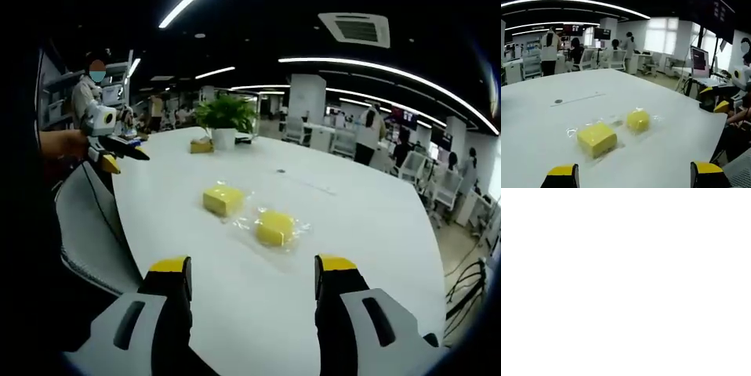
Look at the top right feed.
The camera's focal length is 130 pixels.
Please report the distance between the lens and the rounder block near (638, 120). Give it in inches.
Roughly 16.1 in.
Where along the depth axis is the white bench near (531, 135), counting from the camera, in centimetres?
Roughly 29.5 cm.
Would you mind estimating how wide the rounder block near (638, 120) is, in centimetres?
Roughly 7.3 cm.
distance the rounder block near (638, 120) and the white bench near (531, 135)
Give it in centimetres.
Roughly 36.2 cm.
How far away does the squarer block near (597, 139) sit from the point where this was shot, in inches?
Roughly 11.6 in.
